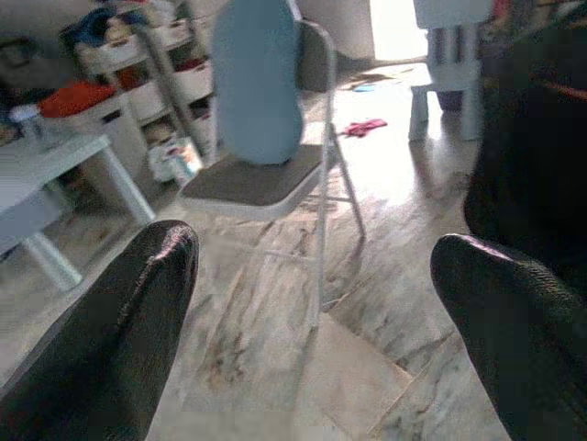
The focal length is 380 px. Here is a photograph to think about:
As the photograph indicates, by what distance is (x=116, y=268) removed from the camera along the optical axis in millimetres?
75

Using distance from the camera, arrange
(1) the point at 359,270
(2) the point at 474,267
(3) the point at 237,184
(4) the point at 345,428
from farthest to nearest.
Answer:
(1) the point at 359,270, (3) the point at 237,184, (4) the point at 345,428, (2) the point at 474,267

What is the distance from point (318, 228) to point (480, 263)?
37.02 inches

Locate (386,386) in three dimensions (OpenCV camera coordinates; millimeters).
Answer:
(218, 390, 884)

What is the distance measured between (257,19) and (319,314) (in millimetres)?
809

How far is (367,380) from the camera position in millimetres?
905

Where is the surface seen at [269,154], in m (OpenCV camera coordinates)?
(-0.070, -0.183, 1.031)

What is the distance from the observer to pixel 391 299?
42.59 inches

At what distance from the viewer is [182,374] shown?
1027mm

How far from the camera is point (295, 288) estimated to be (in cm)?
119.7

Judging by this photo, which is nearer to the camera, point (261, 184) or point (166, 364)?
point (166, 364)

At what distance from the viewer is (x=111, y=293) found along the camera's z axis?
2.64 inches

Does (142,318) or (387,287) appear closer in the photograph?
(142,318)

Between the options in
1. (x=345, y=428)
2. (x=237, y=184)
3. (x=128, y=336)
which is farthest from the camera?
(x=237, y=184)

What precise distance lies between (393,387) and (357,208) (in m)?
0.557

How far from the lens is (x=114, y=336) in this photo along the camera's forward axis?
0.060 meters

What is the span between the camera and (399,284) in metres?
1.120

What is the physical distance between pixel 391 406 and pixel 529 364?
35.13 inches

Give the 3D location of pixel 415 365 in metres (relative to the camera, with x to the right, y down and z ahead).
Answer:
(0.294, 0.350, 0.909)

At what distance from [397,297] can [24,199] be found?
0.931 m

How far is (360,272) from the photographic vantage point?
3.927ft

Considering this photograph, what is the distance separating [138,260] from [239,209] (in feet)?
2.773
